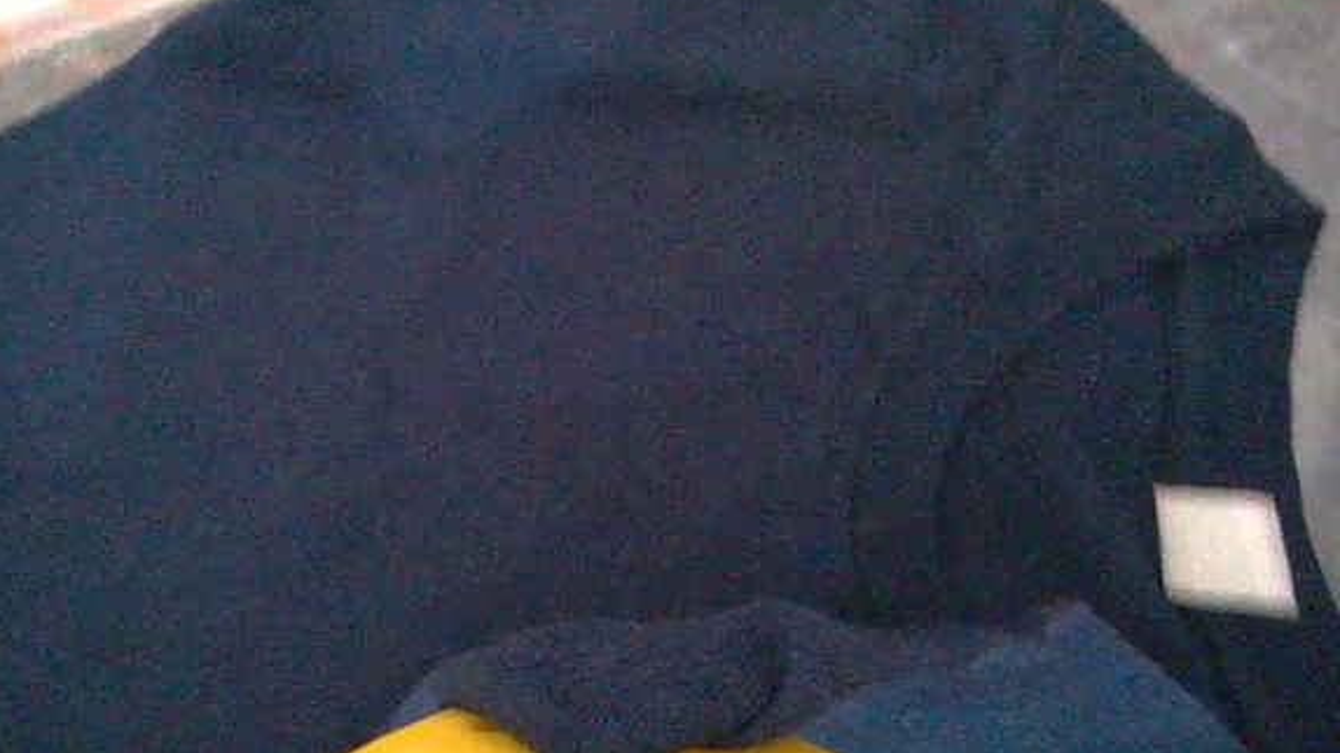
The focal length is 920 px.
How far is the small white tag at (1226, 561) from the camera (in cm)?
21.9
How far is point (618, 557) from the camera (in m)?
0.270
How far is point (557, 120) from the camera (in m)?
0.294
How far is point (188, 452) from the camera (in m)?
0.321
